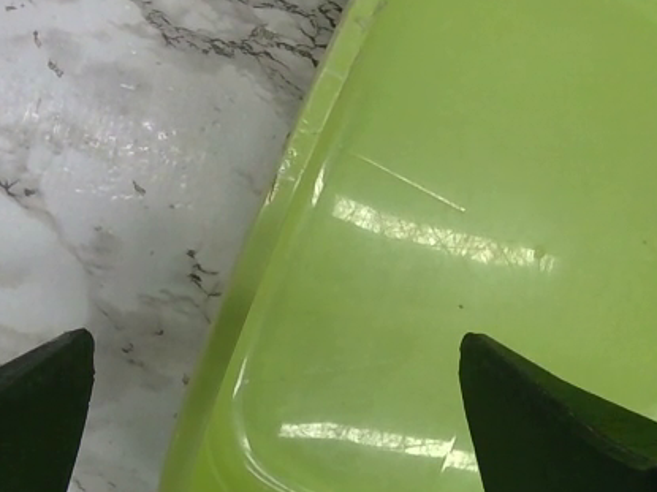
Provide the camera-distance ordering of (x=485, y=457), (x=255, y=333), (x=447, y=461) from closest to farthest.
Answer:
1. (x=485, y=457)
2. (x=255, y=333)
3. (x=447, y=461)

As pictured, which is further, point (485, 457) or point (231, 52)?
point (231, 52)

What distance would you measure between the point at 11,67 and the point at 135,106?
0.05 metres

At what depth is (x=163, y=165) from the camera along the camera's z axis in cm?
24.7

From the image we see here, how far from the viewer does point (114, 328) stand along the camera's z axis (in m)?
0.24

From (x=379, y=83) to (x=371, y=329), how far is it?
0.11m

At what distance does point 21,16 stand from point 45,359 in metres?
0.17

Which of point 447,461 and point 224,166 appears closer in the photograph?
point 224,166

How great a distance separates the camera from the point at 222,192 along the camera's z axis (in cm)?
25.4

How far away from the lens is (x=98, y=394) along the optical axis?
0.24 meters

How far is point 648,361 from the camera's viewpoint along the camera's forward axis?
0.32m

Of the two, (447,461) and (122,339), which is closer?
(122,339)

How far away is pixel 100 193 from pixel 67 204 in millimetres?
13

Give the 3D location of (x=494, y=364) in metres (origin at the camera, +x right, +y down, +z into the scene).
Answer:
(0.033, 0.024, 0.124)

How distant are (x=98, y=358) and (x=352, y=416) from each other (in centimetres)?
11.3

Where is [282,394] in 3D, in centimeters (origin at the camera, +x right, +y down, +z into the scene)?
(-2.0, 6.5, 26.7)

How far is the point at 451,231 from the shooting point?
28.5cm

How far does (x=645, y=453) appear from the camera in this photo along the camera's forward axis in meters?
0.08

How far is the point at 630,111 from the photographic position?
307 mm

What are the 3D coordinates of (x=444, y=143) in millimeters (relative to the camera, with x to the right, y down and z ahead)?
(51, -46, 281)

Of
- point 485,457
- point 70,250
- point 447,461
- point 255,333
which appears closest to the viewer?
point 485,457

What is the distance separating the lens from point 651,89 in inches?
12.20

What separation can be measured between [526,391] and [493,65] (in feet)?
0.69
